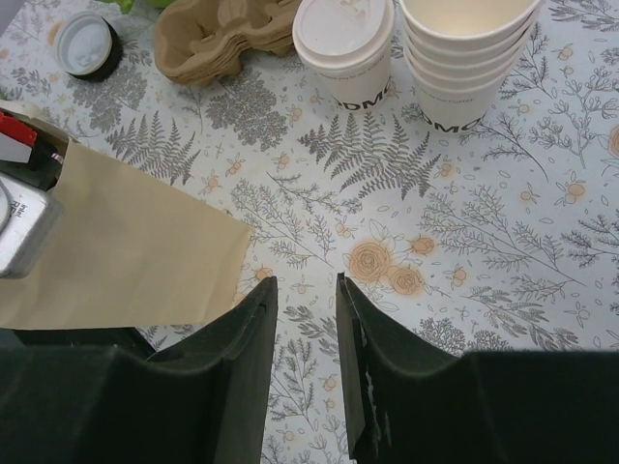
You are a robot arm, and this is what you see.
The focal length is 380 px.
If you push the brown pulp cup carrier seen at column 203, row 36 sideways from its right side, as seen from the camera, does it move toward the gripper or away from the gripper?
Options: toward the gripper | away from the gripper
away from the gripper
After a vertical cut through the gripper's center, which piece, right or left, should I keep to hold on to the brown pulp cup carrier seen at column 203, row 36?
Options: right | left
left
